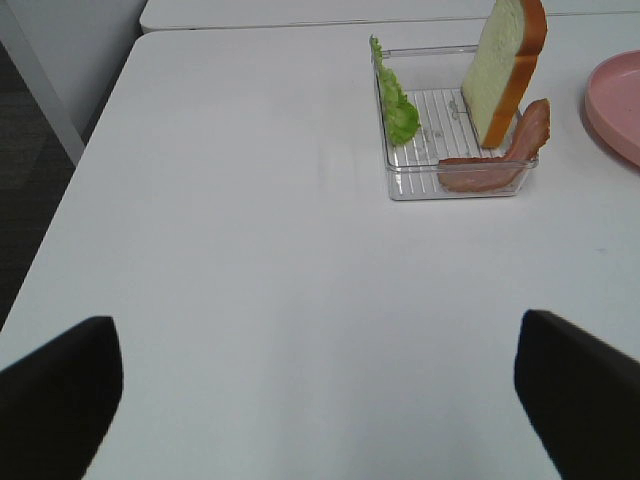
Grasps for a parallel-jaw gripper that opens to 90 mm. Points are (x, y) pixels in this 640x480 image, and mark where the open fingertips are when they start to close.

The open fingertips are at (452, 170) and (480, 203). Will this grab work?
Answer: Yes

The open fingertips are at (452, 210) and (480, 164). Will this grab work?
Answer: Yes

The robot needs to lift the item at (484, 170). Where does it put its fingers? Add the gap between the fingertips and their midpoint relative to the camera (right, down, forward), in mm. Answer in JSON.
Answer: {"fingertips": [[500, 141], [562, 127]], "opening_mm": 62, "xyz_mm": [195, -76, 454]}

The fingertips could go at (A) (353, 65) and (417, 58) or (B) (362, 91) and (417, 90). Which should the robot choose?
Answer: B

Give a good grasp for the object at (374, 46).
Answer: [[367, 97], [414, 94]]

